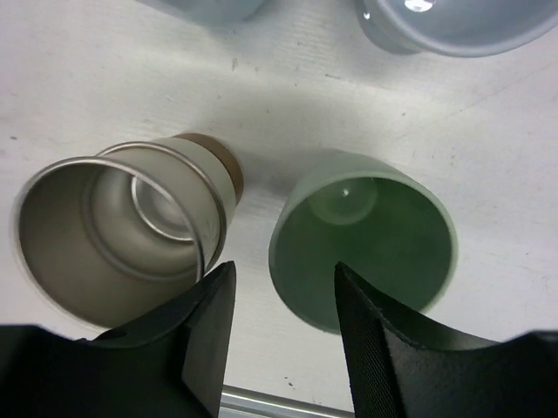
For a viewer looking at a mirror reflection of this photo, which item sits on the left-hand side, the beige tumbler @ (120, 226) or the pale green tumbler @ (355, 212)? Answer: The pale green tumbler.
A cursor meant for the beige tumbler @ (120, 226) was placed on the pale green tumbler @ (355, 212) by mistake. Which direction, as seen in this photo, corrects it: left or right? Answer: Left.
